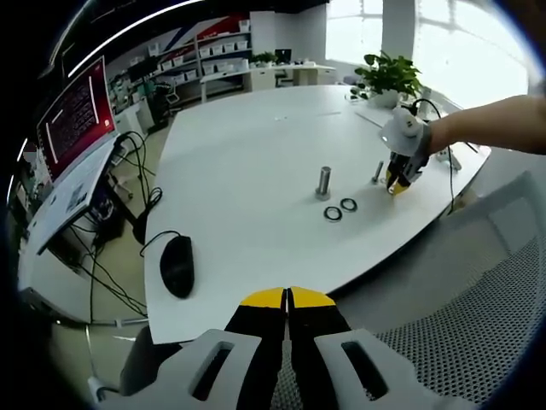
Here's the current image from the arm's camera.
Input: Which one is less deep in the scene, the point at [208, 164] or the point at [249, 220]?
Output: The point at [249, 220].
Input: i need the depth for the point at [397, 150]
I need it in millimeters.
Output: 244 millimeters.
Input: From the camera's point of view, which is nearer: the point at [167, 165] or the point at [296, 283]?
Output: The point at [296, 283].
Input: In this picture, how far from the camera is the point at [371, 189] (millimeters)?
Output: 376 millimeters.
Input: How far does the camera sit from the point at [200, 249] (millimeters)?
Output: 295 millimeters.
